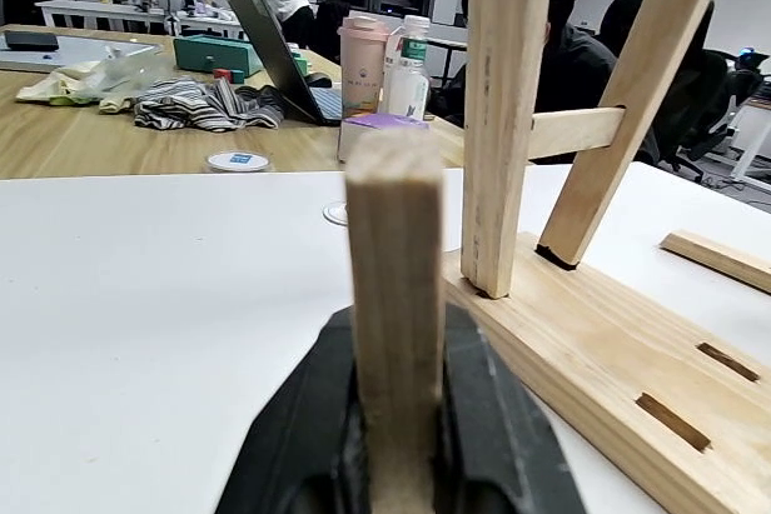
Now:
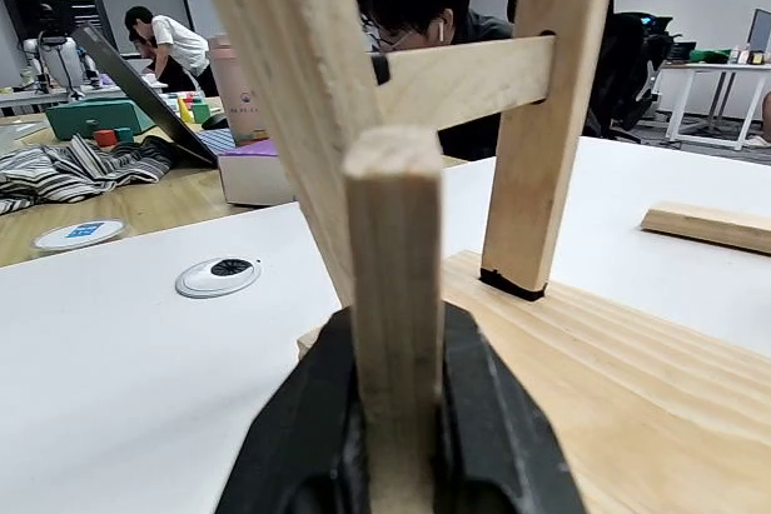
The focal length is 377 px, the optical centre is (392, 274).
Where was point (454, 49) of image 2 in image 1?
[567, 114]
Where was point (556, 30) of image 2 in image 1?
[627, 106]
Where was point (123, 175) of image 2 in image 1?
[252, 117]
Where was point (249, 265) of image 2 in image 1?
hidden
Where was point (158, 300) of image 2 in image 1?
[312, 219]
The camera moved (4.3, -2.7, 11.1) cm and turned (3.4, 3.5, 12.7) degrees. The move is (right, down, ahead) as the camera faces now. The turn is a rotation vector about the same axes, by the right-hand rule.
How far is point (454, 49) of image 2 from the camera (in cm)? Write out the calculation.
Match in image 1: (567, 114)
Lens distortion: small
With the camera's turn undone = (567, 114) rotated by (-3.4, -3.5, -12.7) degrees = (501, 113)
Parallax in y = 113 - 49 = 64 px
Pixels from centre = 113 - 274 = -161 px
Depth = (focal length * move down - pixels from centre * move ahead) / parallax = (377 * (-2.7) - (-161) * 11.1) / 64 = (-1017.9 - (-1787.1)) / 64 = 769.2 / 64 = 12.0 cm
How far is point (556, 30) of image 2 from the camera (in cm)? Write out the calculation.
Match in image 1: (627, 106)
Lens distortion: small
With the camera's turn undone = (627, 106) rotated by (-3.4, -3.5, -12.7) degrees = (553, 95)
Parallax in y = 95 - 30 = 65 px
Pixels from centre = 95 - 274 = -179 px
Depth = (focal length * move down - pixels from centre * move ahead) / parallax = (377 * (-2.7) - (-179) * 11.1) / 65 = (-1017.9 - (-1986.9)) / 65 = 969 / 65 = 14.9 cm
